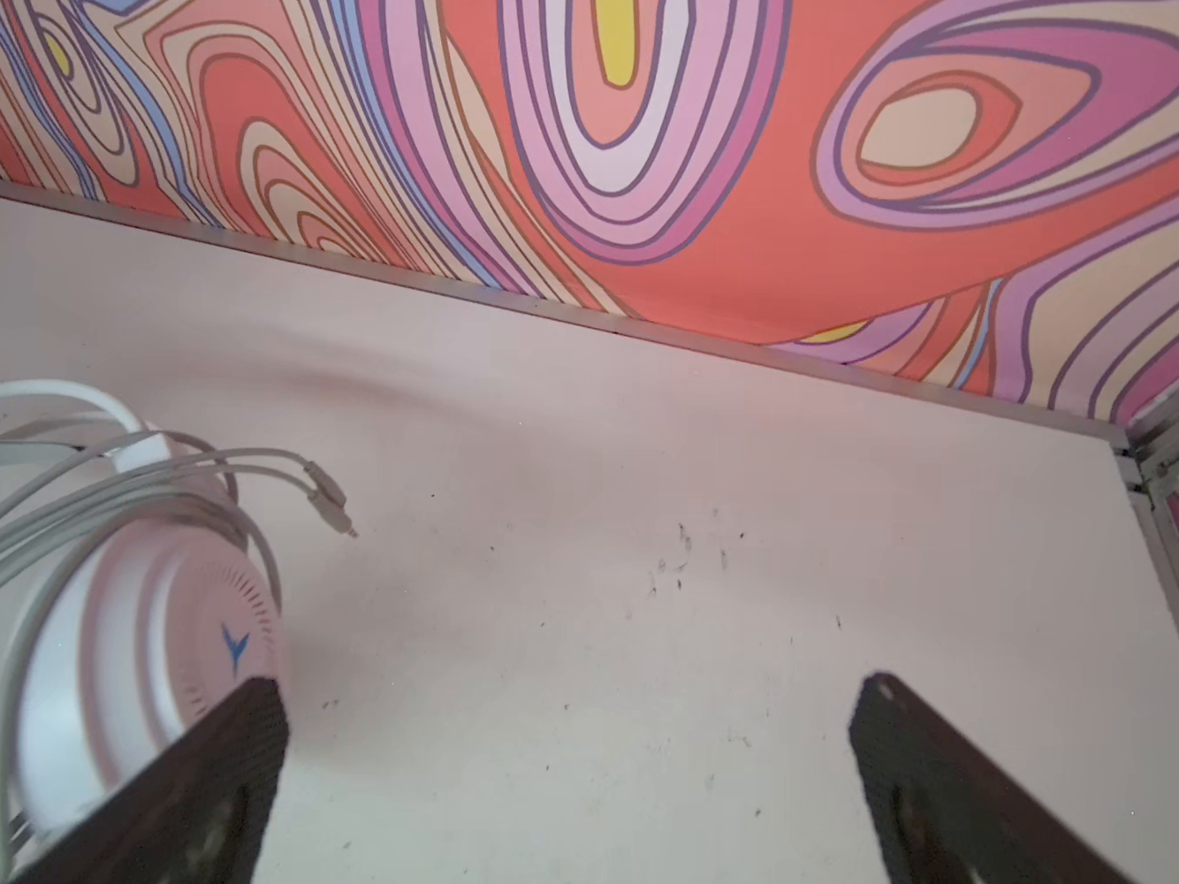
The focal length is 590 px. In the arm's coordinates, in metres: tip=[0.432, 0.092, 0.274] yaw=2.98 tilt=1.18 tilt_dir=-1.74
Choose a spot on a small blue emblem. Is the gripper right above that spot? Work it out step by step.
Small blue emblem: at (234, 647)
Going straight down, the gripper lands at: (553, 852)
Error right in the picture ≈ -0.106 m
Error up in the picture ≈ 0.040 m
Picture right, in the arm's axes = (cos(yaw), sin(yaw)) = (cos(2.98), sin(2.98)) = (-0.987, 0.161)
Picture up, in the arm's axes = (-sin(yaw), cos(yaw)) = (-0.161, -0.987)
Move = error right × picture right + error up × picture up = -0.106 × (-0.987, 0.161) + 0.040 × (-0.161, -0.987) = (0.098, -0.057) m
New position = tip + move = (0.432, 0.092) + (0.098, -0.057) = (0.530, 0.035) m
Length of the move = √(0.098² + (-0.057)²) = 0.113 m
Lined up (within 0.02 m)? 0.113 ≥ 0.02, so no
